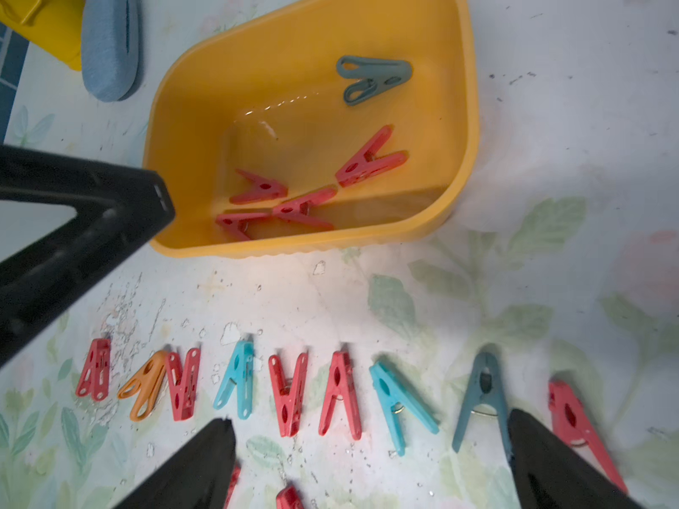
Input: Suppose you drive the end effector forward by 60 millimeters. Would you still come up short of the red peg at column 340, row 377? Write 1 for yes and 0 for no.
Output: 1
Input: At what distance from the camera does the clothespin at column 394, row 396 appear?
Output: ~193 millimeters
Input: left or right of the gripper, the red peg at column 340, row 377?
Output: Left
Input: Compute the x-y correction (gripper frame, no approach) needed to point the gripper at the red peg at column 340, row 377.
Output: Left by 18 millimeters, then down by 78 millimeters
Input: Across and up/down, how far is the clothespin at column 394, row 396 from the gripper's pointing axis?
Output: Right by 20 millimeters, then down by 73 millimeters
